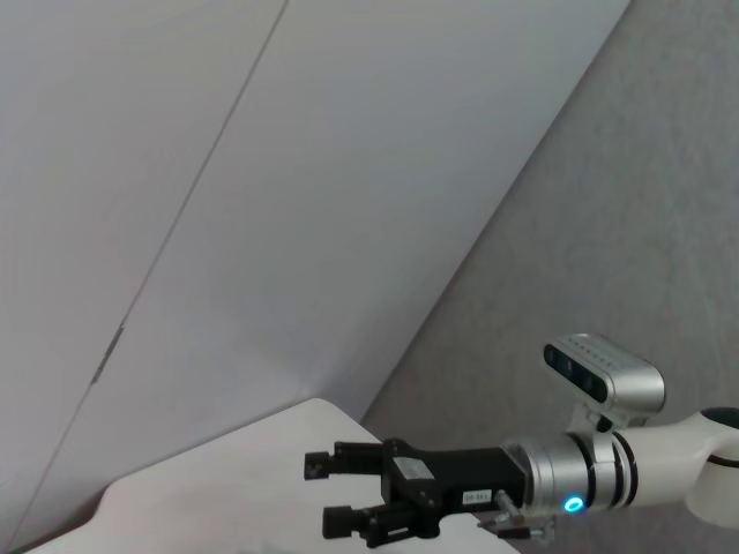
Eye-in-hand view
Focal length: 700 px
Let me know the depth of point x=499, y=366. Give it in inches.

about 45.2 in

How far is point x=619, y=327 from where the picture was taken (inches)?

about 41.9 in

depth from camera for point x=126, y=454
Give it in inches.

about 21.7 in

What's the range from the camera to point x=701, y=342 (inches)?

about 40.2 in

